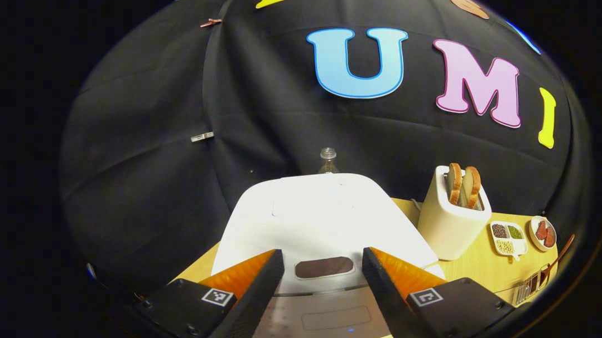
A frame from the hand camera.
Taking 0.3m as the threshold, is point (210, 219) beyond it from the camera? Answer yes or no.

Yes

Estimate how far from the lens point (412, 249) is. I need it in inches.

~5.8in

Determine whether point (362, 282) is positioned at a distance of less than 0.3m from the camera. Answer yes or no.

Yes

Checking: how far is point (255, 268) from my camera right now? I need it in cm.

~11.4cm

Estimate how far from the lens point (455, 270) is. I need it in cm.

~18.9cm

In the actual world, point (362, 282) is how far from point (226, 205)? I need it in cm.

~88.3cm

